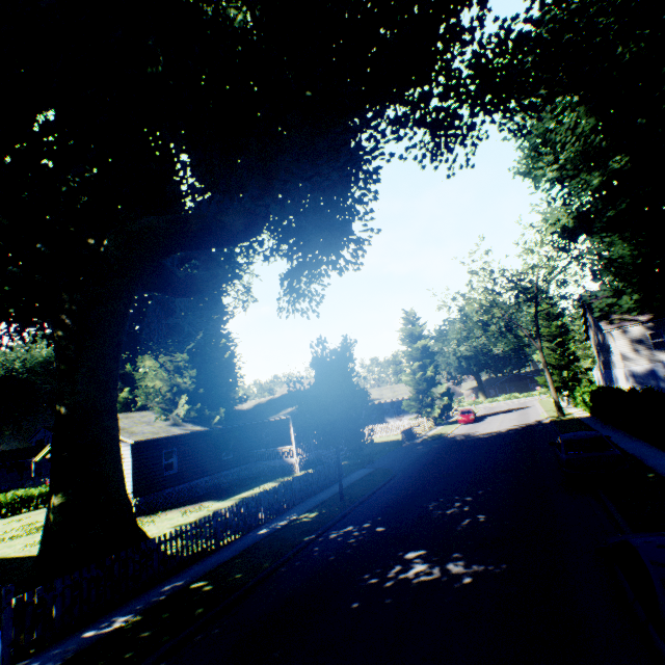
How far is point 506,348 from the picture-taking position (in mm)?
70625

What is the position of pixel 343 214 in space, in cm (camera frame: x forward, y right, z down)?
(1914, 63, -679)

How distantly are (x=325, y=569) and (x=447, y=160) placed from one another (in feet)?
54.3

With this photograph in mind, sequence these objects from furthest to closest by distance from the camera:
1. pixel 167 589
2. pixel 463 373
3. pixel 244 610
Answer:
pixel 463 373 → pixel 167 589 → pixel 244 610

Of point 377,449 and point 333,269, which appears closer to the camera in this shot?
point 333,269

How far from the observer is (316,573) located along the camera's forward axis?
9.09 metres

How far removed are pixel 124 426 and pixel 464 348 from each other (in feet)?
229

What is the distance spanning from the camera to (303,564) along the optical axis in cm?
974

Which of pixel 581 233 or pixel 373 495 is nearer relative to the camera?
pixel 373 495

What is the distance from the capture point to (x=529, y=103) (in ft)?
38.1

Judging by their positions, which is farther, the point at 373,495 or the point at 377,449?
the point at 377,449

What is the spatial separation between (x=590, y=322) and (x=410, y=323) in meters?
19.7

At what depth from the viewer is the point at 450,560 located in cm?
847

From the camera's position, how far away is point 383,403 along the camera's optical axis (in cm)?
4984

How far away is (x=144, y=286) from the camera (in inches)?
540

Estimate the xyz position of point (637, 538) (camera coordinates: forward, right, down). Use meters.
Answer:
(4.96, 4.55, 3.07)

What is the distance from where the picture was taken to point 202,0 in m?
11.7

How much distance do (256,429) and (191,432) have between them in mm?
7898

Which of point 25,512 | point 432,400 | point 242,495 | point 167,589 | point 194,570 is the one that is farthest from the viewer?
point 432,400

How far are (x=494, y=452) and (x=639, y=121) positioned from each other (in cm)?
1840

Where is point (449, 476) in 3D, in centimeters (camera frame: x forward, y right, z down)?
(1684, 592, 729)

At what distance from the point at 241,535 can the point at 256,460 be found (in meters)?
17.0

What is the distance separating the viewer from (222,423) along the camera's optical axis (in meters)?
26.4
